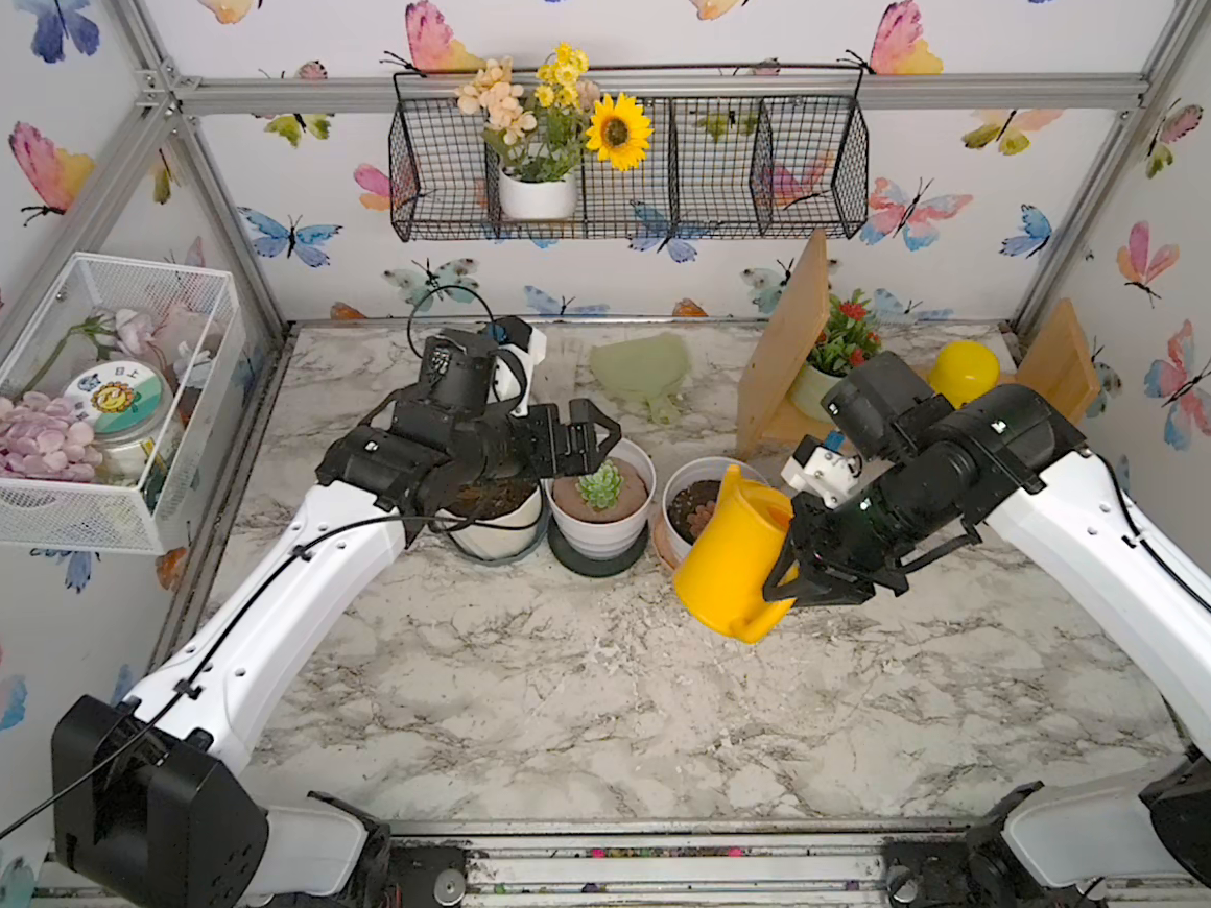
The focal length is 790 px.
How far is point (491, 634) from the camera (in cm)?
92.0
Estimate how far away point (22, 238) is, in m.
0.77
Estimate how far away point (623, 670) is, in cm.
89.2
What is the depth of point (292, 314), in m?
1.25
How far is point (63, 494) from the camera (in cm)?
60.6
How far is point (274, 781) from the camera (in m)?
0.82
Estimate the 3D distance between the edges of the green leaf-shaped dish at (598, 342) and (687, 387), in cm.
15.2
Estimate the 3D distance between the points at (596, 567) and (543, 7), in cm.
65.7
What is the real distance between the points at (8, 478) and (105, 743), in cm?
30.0
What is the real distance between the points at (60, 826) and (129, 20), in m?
0.82
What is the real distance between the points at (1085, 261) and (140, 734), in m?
1.22
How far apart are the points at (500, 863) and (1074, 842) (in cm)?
50.5
